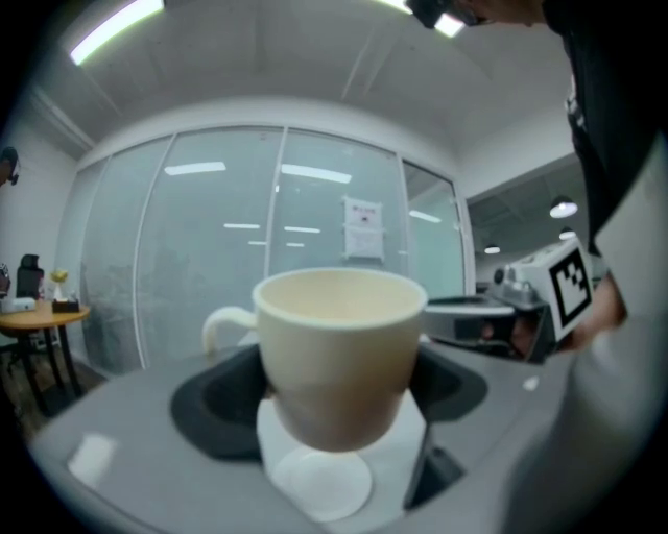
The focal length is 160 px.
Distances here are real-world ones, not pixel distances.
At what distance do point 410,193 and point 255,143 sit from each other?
1426mm

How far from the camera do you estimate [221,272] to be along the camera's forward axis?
852 mm

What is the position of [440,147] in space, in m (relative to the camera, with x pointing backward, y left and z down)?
(-1.581, -1.435, -1.651)

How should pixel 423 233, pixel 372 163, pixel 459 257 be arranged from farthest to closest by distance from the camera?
pixel 459 257, pixel 423 233, pixel 372 163

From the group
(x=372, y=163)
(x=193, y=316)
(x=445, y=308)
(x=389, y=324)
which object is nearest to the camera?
(x=389, y=324)

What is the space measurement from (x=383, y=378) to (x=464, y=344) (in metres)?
0.09

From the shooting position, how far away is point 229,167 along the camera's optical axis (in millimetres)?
897

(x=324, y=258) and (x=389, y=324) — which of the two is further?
(x=324, y=258)

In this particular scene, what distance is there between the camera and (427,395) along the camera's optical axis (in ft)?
0.25

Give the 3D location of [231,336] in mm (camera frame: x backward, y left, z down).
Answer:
(-833, 650, 424)

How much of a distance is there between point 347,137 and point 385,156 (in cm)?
40.8

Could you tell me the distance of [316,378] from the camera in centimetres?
6.9

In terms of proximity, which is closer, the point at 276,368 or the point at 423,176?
the point at 276,368

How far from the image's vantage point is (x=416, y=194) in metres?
1.37

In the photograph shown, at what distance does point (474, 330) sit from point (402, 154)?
181.6 cm

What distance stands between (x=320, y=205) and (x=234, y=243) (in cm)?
62.9

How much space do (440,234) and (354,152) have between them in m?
1.15

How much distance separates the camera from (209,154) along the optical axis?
2.803 feet

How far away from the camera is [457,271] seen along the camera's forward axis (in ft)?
4.72

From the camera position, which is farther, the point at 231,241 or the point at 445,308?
the point at 231,241

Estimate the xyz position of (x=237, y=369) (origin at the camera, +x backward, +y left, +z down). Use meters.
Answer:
(-0.073, 0.056, 0.058)

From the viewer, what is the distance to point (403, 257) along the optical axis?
47.80 inches

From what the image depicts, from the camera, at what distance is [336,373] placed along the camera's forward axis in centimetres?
6.7
